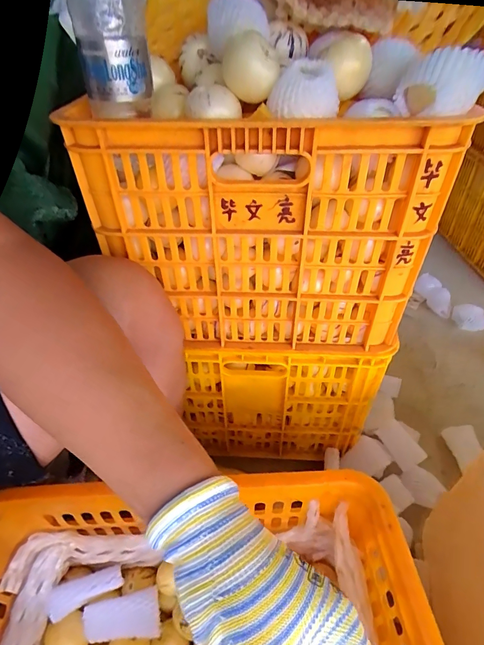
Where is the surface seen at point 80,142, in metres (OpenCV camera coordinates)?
(-0.160, -0.178, 0.367)

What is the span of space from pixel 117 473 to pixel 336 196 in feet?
1.077

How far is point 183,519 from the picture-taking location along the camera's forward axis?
0.195 metres

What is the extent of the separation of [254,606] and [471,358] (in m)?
0.943

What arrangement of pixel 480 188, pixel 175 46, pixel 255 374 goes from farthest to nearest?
pixel 480 188 → pixel 255 374 → pixel 175 46

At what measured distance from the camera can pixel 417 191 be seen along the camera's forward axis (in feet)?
1.243

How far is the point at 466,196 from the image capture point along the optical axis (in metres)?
1.315

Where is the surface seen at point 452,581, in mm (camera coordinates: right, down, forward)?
(280, 344, 494)

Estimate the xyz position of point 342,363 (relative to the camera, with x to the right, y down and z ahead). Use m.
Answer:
(0.147, 0.059, 0.545)

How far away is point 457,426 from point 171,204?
710 millimetres

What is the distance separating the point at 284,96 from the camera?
1.096 feet

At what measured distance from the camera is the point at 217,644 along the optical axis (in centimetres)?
16.0

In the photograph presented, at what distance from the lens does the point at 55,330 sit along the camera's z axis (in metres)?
0.237

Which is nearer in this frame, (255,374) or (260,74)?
(260,74)

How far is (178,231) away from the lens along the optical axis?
0.420 m

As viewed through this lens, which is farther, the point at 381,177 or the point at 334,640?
the point at 381,177

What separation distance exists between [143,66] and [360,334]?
40.5cm

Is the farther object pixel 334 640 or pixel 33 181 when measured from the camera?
pixel 33 181

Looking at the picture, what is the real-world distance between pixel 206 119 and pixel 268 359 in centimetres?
33.2

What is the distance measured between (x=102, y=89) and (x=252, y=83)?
0.459ft

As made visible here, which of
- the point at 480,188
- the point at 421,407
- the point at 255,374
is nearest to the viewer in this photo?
the point at 255,374

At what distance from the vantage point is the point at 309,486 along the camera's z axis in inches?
14.96

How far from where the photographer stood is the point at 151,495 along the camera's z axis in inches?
8.24
